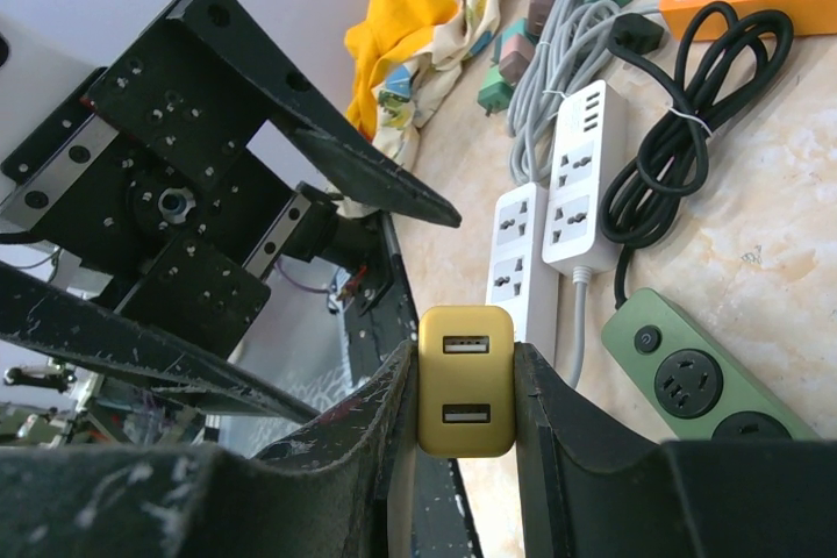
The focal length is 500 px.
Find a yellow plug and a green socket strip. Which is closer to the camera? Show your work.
Yellow plug: pixel (464, 331), depth ≈ 13.3 cm
Green socket strip: pixel (710, 400), depth ≈ 24.5 cm
Compare the depths: 13.3 < 24.5
Answer: yellow plug
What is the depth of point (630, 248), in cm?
34.8
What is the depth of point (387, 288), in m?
0.602
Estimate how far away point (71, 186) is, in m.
0.177
